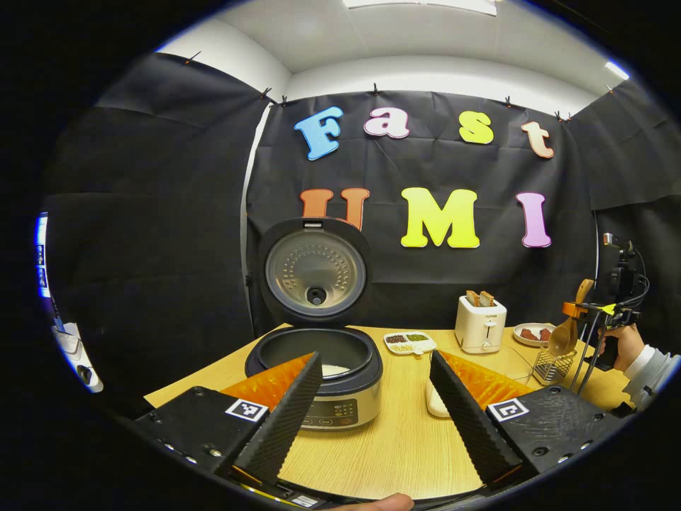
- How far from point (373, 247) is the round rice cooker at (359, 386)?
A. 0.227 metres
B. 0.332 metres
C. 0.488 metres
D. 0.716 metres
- D.
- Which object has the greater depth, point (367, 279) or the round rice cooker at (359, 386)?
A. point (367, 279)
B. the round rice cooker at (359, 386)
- A.
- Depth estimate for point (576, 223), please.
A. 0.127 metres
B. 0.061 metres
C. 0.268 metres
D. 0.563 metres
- D.
